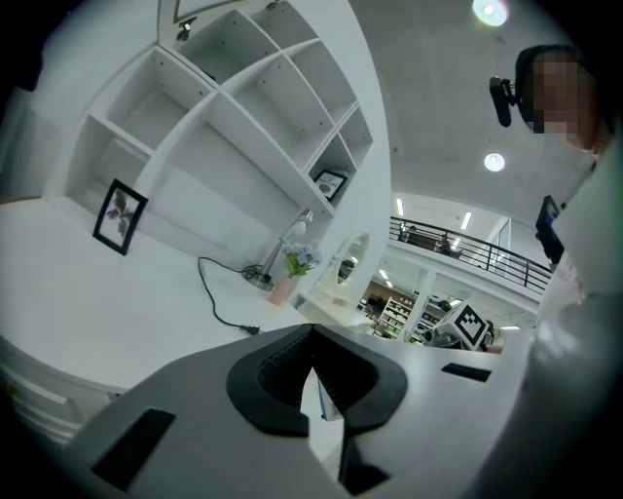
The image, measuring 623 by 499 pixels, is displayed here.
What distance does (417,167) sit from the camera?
3.594 meters

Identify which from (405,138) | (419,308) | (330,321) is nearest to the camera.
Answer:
(330,321)

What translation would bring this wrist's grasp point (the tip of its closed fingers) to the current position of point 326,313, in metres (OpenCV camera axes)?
(0.108, 0.379, 0.863)

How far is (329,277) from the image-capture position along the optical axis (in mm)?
1293

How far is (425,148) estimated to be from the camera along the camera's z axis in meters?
3.050

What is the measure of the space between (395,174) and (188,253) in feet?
18.580

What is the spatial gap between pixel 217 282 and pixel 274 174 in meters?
0.517

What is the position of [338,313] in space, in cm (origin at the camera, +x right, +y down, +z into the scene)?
(22.0, 48.2, 107.8)

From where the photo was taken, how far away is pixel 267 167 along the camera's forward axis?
0.584 meters

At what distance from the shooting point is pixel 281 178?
0.631 metres

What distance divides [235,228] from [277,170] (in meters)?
0.332

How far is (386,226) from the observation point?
2.047 m

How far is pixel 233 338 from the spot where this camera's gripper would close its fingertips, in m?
0.258

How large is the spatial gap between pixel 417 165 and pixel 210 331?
5.585m

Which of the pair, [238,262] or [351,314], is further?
[351,314]

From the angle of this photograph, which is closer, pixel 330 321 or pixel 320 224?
pixel 320 224

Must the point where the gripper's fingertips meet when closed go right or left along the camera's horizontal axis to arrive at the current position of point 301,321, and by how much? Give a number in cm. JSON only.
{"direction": "left", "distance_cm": 4.3}

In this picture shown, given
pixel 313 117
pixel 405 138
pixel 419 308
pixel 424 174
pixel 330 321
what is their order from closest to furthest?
pixel 313 117, pixel 330 321, pixel 419 308, pixel 405 138, pixel 424 174

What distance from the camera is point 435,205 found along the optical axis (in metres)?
3.827

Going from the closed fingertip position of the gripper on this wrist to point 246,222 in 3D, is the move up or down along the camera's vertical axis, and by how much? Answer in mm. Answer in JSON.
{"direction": "up", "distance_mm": 193}

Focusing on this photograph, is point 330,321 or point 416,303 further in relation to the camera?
point 416,303

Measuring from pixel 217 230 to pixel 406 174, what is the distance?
5.466 meters

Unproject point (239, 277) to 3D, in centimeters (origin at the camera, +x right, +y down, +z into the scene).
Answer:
(-32.3, 12.0, 63.6)

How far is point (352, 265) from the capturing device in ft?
5.536

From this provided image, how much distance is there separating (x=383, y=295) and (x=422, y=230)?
255.0 centimetres

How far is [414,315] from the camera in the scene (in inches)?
112.27

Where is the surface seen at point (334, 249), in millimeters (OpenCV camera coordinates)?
(211, -19, 1252)
